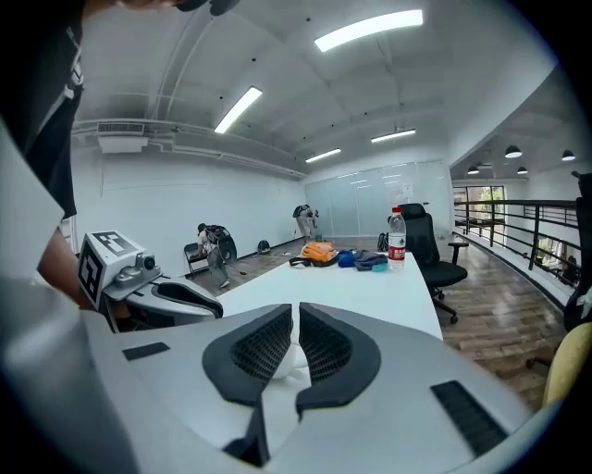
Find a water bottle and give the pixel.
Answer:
(396,233)

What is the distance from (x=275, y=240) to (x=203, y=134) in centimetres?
376.8

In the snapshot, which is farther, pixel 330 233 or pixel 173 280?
pixel 330 233

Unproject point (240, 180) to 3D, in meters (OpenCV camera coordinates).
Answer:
(-1.612, -1.669, 3.910)

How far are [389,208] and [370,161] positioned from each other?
174.1 cm

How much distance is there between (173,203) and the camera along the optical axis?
2.600m

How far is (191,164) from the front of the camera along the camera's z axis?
286.1 cm

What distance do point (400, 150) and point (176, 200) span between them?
653.7 cm

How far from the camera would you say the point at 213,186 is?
331.4 cm

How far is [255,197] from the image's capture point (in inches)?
170.28

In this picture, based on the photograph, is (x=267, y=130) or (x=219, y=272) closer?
(x=219, y=272)

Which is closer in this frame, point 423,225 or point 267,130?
point 423,225

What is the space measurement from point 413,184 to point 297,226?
14.521ft

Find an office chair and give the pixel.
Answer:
(428, 245)

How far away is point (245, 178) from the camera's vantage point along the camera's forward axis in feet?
13.263

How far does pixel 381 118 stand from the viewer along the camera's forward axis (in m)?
2.862

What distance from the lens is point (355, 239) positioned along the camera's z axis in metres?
4.521

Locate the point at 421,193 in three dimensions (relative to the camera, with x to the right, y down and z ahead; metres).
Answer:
(3.962, -1.319, 3.363)

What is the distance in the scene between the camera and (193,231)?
9.717 ft
